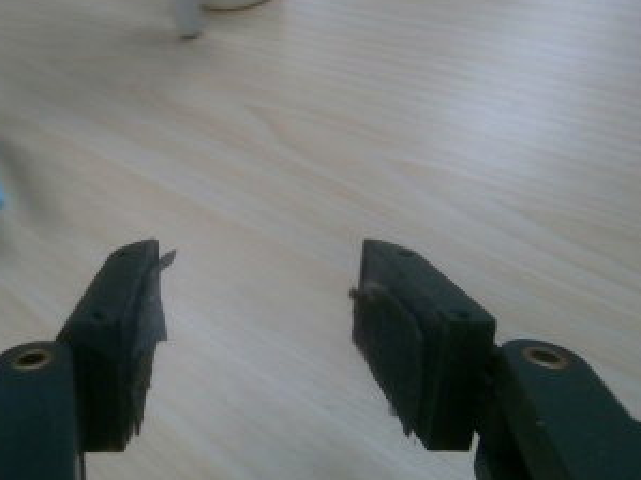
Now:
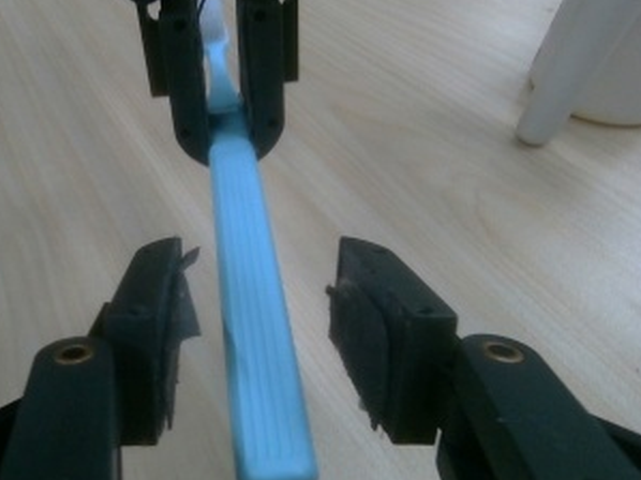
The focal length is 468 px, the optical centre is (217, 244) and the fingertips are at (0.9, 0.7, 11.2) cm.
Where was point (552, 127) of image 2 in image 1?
[193, 19]
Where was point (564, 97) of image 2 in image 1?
out of view
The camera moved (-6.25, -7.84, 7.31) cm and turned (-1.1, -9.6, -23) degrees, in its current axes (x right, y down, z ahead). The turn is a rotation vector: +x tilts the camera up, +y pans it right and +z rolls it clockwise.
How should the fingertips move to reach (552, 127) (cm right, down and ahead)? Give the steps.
In image 1: (193, 19)
Lens distortion: small
Without the rotation = (193, 19) rotated by (1.1, 9.6, 23) degrees = (365, 28)
Shift in x = 365 - 552 = -187 px
Pixels from centre = 365 - 217 = 148 px
Depth = (focal length · move right - pixels from centre · move ahead) / shift = (468 · (-6.25) - 148 · 7.31) / (-187) = (-2925 - 1081.88) / (-187) = -4006.88 / (-187) = 21.4 cm
Right of the camera ≈ 15.5 cm
Down from the camera ≈ -5.4 cm
Offset = (right, down, depth) - fingertips = (15.5, -5.4, 21.4) - (0.9, 0.7, 11.2) = (14.6, -6.1, 10.2) cm
Would closing now pinch that exact spot? no
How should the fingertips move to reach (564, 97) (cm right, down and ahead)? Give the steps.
In image 1: out of view, so can't triangulate
Depth by eye ≈ 20.1 cm
Right of the camera ≈ 15.1 cm
Down from the camera ≈ -6.4 cm
Offset = (right, down, depth) - fingertips = (15.1, -6.4, 20.1) - (0.9, 0.7, 11.2) = (14.2, -7.1, 8.9) cm
Would closing now pinch that exact spot? no
